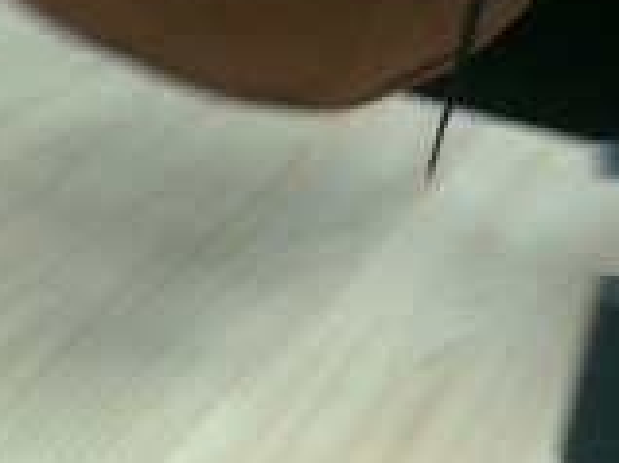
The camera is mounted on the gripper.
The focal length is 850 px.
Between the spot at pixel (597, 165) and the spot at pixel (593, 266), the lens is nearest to the spot at pixel (593, 266).
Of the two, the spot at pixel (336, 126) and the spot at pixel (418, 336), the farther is the spot at pixel (336, 126).
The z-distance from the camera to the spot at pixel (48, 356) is 0.322 m.
